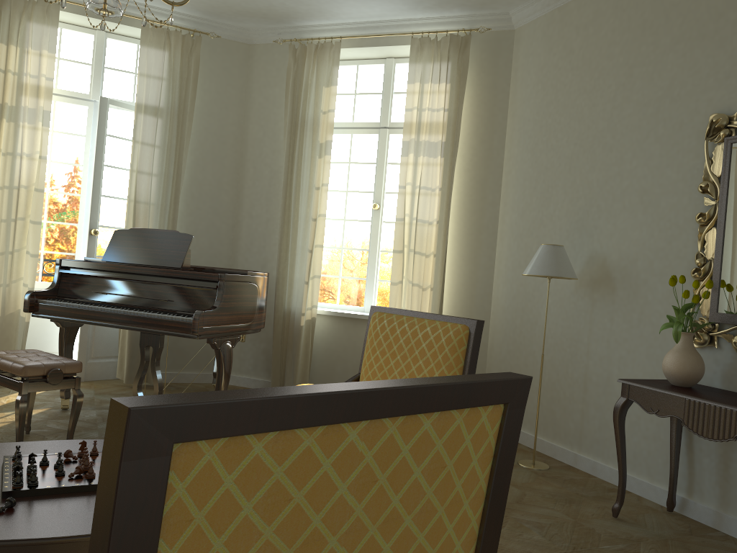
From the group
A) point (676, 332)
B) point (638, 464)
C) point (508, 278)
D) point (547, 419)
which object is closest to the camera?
point (676, 332)

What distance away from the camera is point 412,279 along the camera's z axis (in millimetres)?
5697

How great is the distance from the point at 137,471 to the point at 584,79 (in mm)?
4831

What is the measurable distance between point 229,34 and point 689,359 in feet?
17.1

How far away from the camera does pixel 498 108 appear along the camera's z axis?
18.5ft

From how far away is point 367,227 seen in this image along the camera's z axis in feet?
20.9

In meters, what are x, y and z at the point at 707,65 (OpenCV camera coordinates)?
(2.02, -1.26, 3.81)

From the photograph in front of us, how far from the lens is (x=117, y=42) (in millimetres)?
6335

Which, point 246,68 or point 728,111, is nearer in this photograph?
point 728,111

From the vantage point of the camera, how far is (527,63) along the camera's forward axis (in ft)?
17.7

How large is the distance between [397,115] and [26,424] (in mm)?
4175

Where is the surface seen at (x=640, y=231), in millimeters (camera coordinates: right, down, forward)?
(1777, -294, 4175)

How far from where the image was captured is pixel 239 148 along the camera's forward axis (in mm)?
6549

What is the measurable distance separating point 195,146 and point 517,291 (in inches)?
136

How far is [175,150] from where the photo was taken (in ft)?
20.2

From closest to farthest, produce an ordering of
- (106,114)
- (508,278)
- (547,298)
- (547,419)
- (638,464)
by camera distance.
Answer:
(638,464) < (547,298) < (547,419) < (508,278) < (106,114)

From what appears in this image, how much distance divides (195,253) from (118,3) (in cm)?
415

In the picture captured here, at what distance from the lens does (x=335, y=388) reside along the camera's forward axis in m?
0.77

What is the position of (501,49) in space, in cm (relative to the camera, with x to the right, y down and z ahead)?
(117, -201, 564)

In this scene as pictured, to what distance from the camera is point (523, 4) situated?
17.5 ft

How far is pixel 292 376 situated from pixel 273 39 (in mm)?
3372

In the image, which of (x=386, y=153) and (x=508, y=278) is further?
(x=386, y=153)
